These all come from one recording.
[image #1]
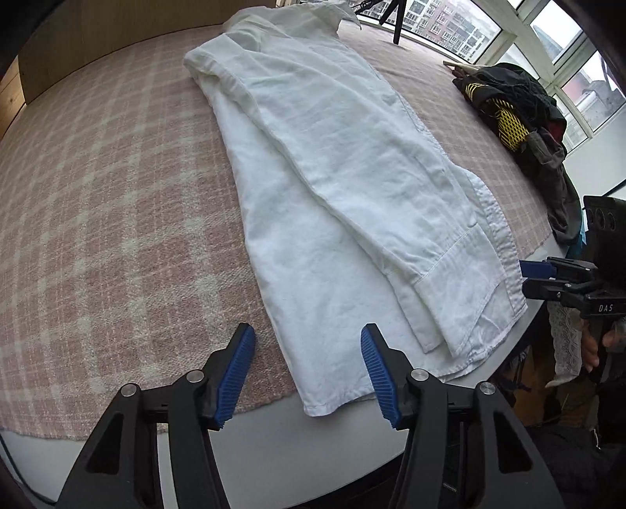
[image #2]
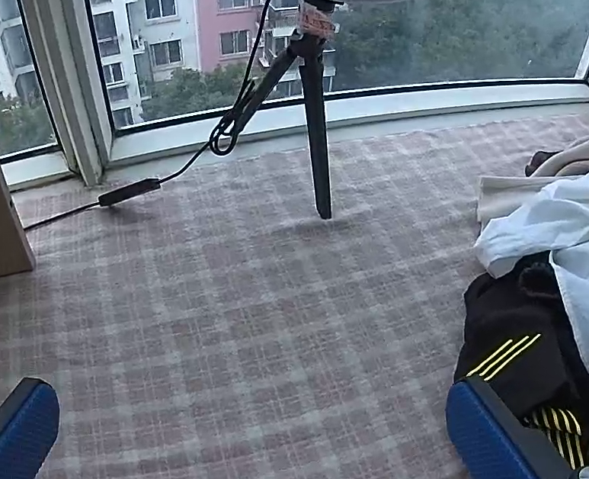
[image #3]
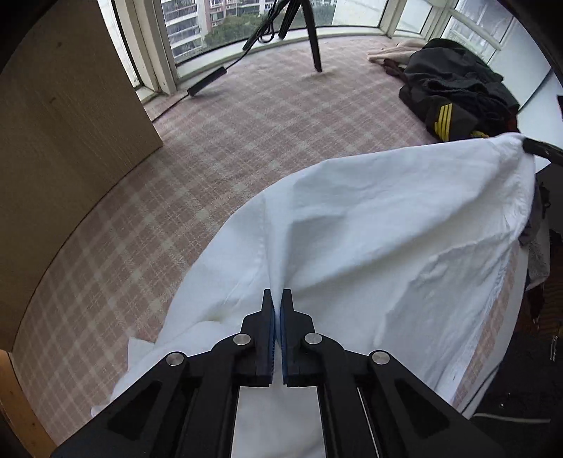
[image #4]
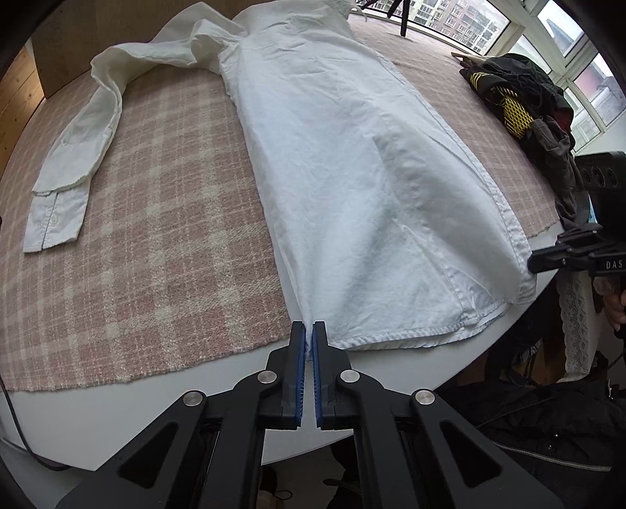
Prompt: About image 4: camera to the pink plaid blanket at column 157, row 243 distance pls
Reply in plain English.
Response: The camera is 0.137 m from the pink plaid blanket at column 157, row 243.

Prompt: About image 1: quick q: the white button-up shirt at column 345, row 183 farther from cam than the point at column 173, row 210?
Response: Yes.

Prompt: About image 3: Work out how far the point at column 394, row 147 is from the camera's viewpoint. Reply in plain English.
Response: 0.284 m from the camera.

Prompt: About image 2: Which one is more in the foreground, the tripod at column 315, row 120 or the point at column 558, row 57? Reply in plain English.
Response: The tripod at column 315, row 120 is nearer.

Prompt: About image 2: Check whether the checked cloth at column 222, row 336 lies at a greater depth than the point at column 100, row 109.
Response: No.

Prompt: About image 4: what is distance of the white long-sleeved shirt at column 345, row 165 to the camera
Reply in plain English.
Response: It's about 0.136 m away.

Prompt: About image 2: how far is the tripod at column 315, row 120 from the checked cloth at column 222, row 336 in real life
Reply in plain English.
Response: Around 0.224 m.

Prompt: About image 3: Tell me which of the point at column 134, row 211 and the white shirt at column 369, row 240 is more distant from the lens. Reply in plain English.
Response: The point at column 134, row 211.

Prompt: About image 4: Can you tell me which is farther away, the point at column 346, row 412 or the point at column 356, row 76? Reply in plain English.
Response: I'd go with the point at column 356, row 76.

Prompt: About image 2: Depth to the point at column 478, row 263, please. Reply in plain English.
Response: It's about 0.469 m away.

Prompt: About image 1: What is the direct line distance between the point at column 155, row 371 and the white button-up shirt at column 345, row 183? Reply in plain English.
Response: Best guess: 0.174 m.

